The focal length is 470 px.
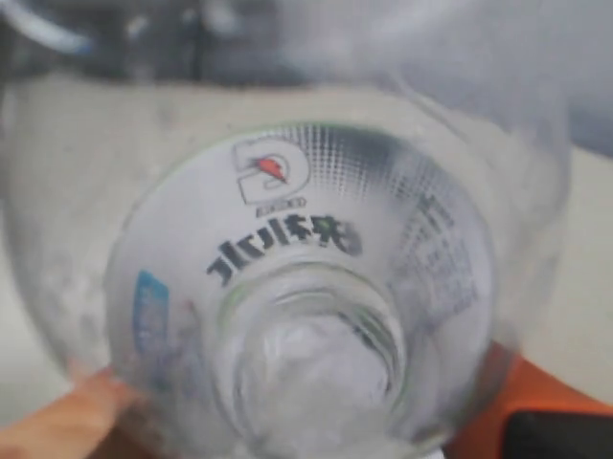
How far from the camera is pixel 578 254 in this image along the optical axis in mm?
501

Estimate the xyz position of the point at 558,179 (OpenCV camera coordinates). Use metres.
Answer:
(0.309, -0.038, 0.581)

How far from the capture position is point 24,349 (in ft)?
1.441

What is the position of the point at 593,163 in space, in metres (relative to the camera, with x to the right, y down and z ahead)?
(0.365, -0.060, 0.604)

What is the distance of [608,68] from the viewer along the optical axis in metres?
0.589

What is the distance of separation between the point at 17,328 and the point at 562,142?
673mm

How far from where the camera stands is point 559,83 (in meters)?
0.624

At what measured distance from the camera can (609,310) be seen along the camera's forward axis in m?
0.453

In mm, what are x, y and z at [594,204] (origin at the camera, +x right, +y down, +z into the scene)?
(335, -7, 553)

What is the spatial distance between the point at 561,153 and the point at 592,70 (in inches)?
4.29

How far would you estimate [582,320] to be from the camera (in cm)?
44.6

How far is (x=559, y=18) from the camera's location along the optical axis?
22.69 inches

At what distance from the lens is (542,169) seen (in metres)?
0.592

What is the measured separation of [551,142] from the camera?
0.624 meters
